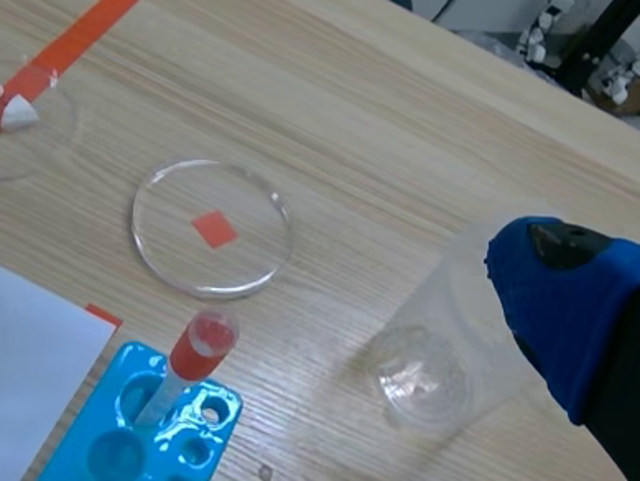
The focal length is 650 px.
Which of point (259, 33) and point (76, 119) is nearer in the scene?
point (76, 119)

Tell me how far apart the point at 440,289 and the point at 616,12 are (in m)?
1.699

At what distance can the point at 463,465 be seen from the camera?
0.340 metres

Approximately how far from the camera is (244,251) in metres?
0.364

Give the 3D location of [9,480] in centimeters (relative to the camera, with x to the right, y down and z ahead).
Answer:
(-12.9, 9.9, 26.2)

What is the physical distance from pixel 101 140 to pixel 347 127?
16.9 centimetres

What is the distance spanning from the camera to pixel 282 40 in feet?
1.575

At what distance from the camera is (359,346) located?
0.358 m

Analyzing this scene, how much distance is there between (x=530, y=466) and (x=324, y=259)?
15.9 centimetres

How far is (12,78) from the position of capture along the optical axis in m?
0.373

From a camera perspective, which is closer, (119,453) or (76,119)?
(119,453)

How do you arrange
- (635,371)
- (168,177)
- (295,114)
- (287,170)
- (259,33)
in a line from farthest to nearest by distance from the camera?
1. (259,33)
2. (295,114)
3. (287,170)
4. (168,177)
5. (635,371)

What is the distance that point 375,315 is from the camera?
14.68 inches

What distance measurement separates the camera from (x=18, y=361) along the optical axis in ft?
0.948

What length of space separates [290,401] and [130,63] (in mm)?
241

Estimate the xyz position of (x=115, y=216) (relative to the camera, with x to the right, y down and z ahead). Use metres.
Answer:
(-0.112, -0.013, 0.349)

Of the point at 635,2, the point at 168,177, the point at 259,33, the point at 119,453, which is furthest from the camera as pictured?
the point at 635,2

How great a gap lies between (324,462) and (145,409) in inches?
4.95

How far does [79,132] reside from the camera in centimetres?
37.0

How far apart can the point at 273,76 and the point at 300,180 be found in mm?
93

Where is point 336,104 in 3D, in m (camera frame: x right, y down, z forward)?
(0.011, -0.098, 0.461)

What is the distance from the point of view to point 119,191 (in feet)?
1.172

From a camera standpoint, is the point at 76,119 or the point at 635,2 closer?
the point at 76,119
